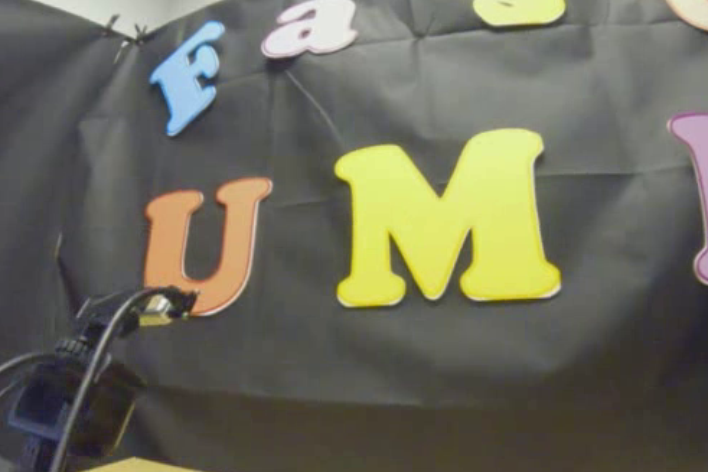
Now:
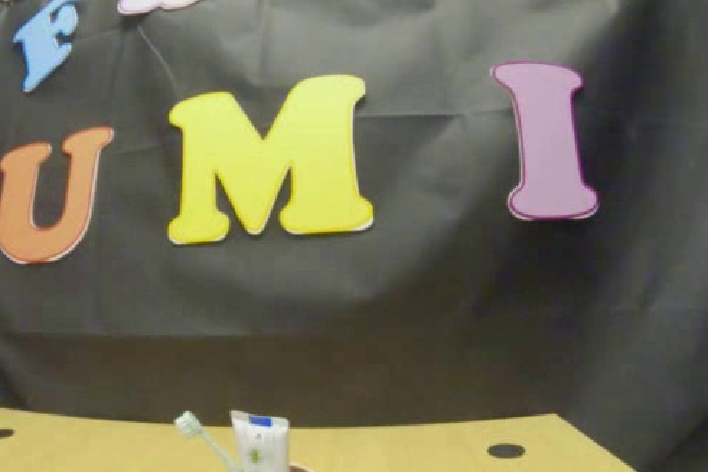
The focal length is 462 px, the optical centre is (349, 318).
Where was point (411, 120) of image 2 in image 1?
[590, 179]
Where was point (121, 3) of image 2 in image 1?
[265, 46]
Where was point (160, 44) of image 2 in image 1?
[315, 90]
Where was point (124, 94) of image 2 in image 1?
[281, 143]
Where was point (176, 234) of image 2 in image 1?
[346, 296]
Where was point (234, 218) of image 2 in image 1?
[410, 281]
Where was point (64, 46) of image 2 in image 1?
[207, 89]
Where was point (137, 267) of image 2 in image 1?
[302, 328]
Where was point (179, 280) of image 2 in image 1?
[349, 344]
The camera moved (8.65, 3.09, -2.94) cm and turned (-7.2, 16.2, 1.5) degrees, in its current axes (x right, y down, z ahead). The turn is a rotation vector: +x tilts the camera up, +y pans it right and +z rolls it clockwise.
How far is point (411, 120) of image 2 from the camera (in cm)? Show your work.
Same point in image 1: (590, 179)
Lens distortion: too large to triangulate
Estimated depth: about 68.8 cm
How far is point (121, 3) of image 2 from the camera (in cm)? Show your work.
Same point in image 1: (265, 46)
Lens distortion: too large to triangulate
Estimated depth: about 75.7 cm
